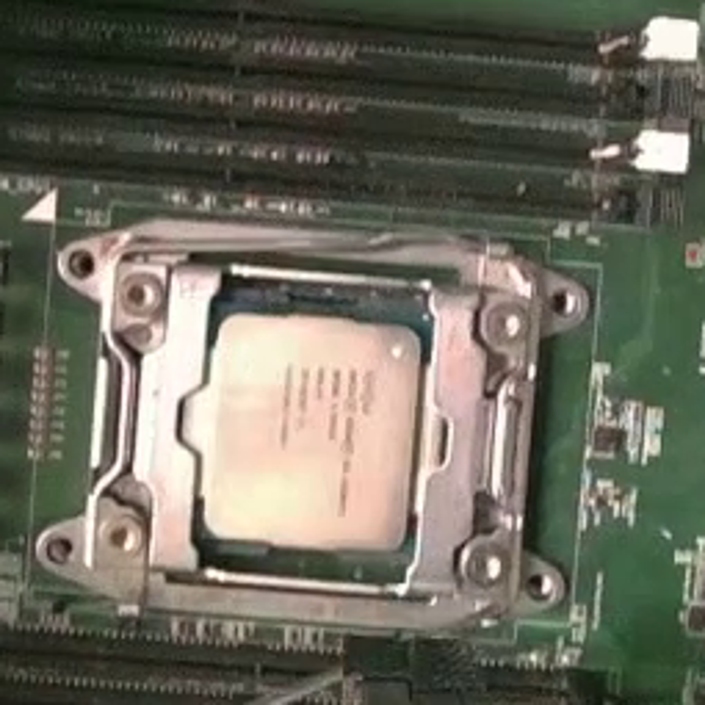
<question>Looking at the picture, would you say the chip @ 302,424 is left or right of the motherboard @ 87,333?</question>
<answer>right</answer>
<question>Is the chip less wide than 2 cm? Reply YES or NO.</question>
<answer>NO</answer>
